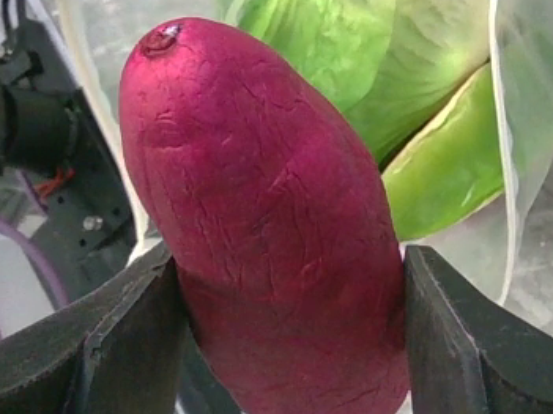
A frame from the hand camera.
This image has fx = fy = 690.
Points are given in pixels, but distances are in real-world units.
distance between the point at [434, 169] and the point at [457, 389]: 21 cm
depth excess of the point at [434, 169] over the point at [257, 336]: 15 cm
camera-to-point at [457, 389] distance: 8 cm
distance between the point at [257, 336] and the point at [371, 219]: 3 cm
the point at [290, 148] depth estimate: 11 cm
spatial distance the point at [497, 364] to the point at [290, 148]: 5 cm
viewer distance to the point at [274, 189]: 11 cm
